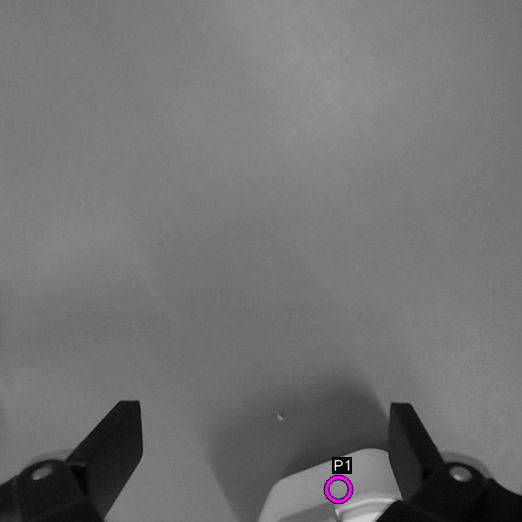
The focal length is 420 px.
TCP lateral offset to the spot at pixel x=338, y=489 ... right: 6.1 centimetres
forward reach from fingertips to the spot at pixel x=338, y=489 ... 27.7 centimetres
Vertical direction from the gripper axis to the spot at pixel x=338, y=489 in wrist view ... down
